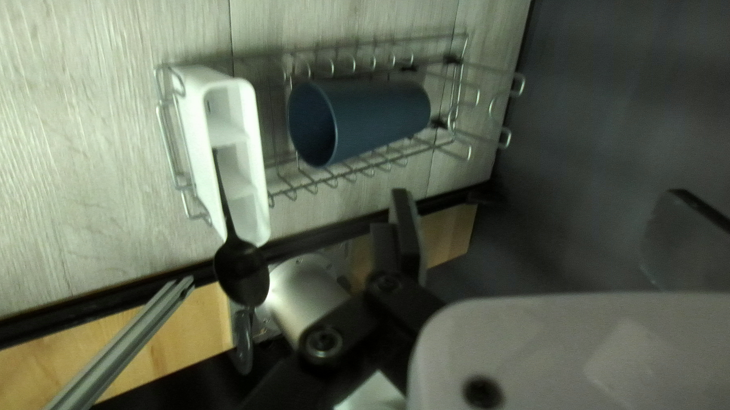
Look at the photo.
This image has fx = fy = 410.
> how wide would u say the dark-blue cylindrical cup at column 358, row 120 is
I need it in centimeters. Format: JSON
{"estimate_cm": 7.6}
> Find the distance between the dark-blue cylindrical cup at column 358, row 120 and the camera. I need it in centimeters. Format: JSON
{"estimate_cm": 40.2}
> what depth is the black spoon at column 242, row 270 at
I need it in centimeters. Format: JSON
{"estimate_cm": 32.0}
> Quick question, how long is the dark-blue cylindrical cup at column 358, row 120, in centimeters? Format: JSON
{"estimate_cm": 16.1}
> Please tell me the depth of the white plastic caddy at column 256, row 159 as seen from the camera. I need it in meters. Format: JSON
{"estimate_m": 0.353}
